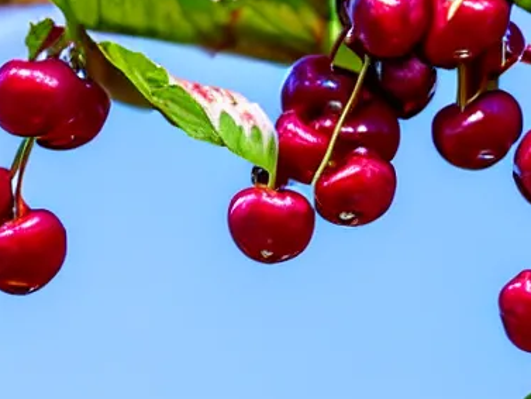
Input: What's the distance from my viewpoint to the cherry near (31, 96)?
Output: 14.1 inches
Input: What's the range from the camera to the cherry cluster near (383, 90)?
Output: 14.5 inches
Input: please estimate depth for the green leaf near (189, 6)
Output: 15.1 inches
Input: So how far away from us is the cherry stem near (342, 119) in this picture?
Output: 14.1 inches
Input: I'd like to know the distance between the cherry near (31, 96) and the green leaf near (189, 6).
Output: 1.9 inches
